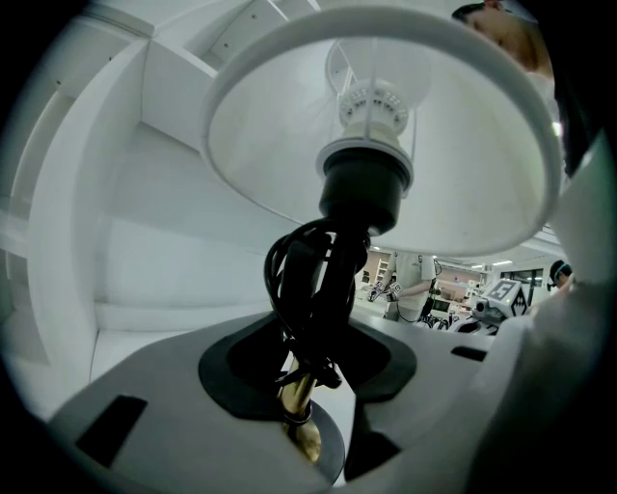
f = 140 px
What's the distance from my viewpoint to the point at (258, 248)? Reply in plain English. -> The depth is 51.7 centimeters.
How long would a straight line from the point at (220, 197) to the point at (272, 234) be? Reply in plain English. -> Straight line: 24.0 centimeters.
Depth estimate for the point at (206, 282), please. Reply in plain English. -> Approximately 37.4 centimeters.
Do you think the point at (236, 285) or the point at (176, 278) is closer to the camera? Reply in plain English. -> It's the point at (176, 278).
